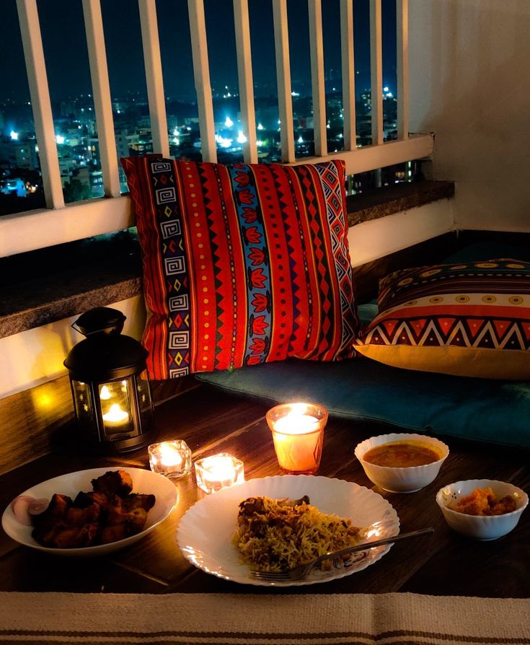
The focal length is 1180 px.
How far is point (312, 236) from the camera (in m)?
2.03
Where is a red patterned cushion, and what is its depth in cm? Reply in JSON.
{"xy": [241, 264], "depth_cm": 194.8}
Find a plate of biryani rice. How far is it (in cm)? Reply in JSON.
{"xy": [285, 529], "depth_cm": 139.6}
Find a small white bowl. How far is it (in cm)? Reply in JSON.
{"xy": [402, 474], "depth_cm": 154.5}
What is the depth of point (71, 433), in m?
1.88
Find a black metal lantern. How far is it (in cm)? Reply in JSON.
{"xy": [110, 383], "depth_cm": 175.0}
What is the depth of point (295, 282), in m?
1.99
